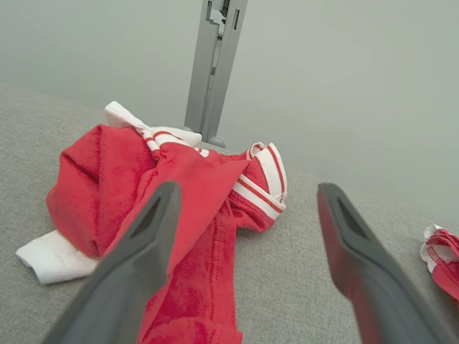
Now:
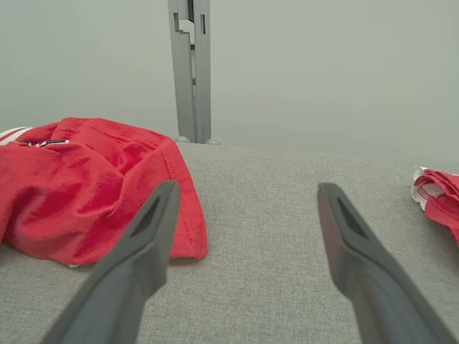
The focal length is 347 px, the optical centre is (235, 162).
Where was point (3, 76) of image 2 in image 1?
[15, 23]
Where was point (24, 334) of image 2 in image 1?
out of view
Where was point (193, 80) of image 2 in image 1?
[212, 70]
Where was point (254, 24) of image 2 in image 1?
[287, 32]
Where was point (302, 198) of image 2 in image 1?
[308, 231]
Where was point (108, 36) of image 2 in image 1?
[134, 7]
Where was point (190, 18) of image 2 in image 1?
[223, 10]
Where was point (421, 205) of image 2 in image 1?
[428, 266]
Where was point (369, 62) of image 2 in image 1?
[392, 97]
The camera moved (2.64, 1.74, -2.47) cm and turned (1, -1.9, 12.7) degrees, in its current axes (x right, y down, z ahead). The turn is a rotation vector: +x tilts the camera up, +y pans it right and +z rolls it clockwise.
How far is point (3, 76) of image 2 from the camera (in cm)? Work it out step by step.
Same point in image 1: (15, 23)
Lens distortion: small
Without the rotation = (15, 23) rotated by (-1, 1.9, -12.7) degrees = (8, 82)
Shift in y = 82 - 76 = 6 px, too small to triangulate
Depth: about 77.1 cm
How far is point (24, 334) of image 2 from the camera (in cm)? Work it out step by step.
Same point in image 1: out of view, so can't triangulate
Depth: about 21.6 cm
